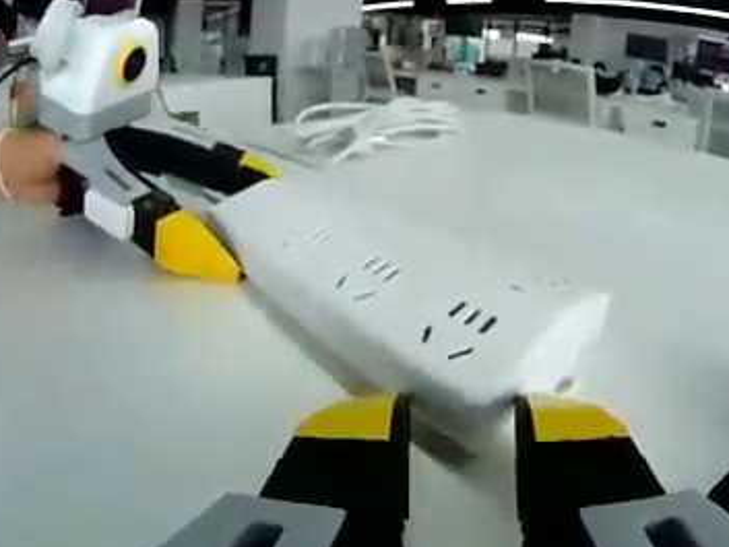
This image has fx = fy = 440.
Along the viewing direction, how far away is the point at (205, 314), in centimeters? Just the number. 20.6
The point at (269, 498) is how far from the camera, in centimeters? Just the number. 7.5
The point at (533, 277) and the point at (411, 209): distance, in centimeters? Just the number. 17.9
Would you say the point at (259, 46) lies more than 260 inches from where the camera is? Nope.
